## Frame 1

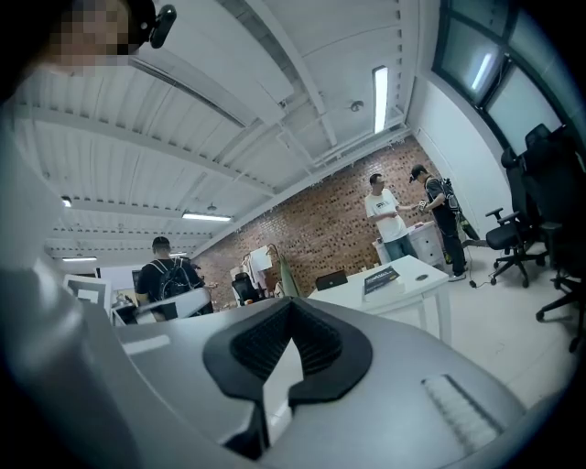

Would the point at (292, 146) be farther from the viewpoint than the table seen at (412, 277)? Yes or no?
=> Yes
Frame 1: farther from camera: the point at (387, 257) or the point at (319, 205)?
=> Of the point at (387, 257) and the point at (319, 205), the one sitting further away is the point at (319, 205).
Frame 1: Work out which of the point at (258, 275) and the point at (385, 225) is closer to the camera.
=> Looking at the point at (258, 275) and the point at (385, 225), the camera sits closer to the point at (385, 225).
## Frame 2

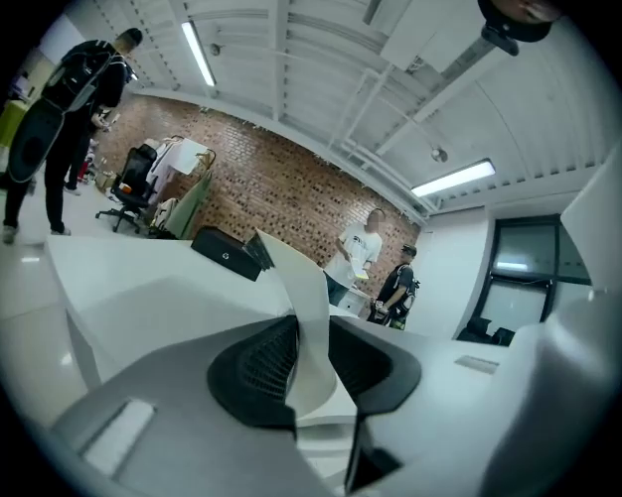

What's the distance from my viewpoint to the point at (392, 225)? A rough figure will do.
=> Along the camera's viewing axis, the point at (392, 225) is 245 cm out.
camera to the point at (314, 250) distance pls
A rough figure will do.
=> The point at (314, 250) lies at roughly 224 cm from the camera.
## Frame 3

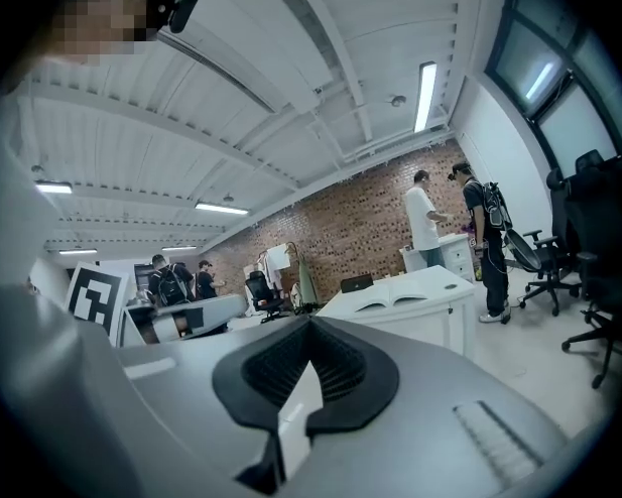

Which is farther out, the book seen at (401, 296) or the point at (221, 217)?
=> Of the book seen at (401, 296) and the point at (221, 217), the one sitting further away is the point at (221, 217).
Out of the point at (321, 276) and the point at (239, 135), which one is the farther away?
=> Of the point at (321, 276) and the point at (239, 135), the more distant from the viewpoint is the point at (321, 276).
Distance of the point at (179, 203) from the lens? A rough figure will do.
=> The camera sees the point at (179, 203) at a depth of 239 cm.
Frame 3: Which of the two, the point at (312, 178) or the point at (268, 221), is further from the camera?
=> Of the point at (312, 178) and the point at (268, 221), the one with the larger depth is the point at (268, 221).
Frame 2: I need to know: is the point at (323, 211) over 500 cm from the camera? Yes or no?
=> No
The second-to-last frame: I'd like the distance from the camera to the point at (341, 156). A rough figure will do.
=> The picture puts the point at (341, 156) at a depth of 220 cm.
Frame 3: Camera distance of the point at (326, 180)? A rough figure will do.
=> The z-distance from the camera to the point at (326, 180) is 290 cm.
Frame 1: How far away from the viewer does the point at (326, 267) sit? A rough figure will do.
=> The depth of the point at (326, 267) is 272 cm.
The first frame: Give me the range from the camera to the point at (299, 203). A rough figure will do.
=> The distance from the camera to the point at (299, 203) is 302 cm.
